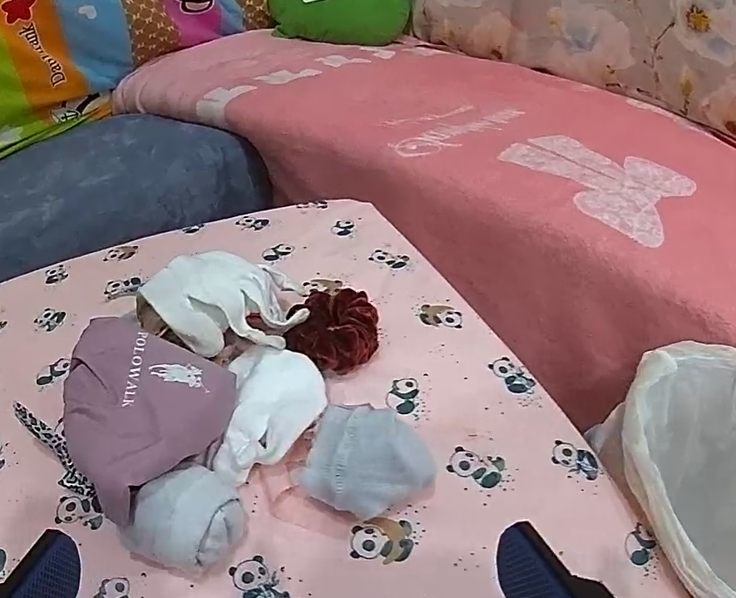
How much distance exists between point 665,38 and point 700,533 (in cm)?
86.8

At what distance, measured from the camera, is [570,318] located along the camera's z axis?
1.597ft

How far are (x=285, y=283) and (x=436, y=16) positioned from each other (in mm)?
1037

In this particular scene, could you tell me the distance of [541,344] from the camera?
0.521 meters

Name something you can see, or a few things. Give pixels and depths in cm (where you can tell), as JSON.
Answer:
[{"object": "dark red scrunchie", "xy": [334, 337], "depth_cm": 33.8}, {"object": "white bag", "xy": [728, 487]}, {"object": "blue cushion", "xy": [29, 229], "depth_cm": 55.3}, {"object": "purple cloth", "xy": [145, 412], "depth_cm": 25.1}]

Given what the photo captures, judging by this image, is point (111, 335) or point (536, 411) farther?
point (536, 411)

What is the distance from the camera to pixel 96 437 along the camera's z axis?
0.229m

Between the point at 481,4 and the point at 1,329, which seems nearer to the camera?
the point at 1,329

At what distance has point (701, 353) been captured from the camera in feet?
1.205

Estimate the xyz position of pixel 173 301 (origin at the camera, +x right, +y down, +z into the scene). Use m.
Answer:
(-0.124, -0.001, 0.312)

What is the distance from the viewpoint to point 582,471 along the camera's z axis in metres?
0.293

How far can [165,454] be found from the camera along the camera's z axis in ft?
0.759

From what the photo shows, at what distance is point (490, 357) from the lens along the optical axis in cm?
37.2

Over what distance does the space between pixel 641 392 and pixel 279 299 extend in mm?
280

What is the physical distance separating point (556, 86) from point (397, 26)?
460 mm

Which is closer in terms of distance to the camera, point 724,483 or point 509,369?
point 509,369

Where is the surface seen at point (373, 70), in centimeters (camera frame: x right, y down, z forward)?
(2.3, -42.0, 87.5)

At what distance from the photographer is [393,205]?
1.956 feet
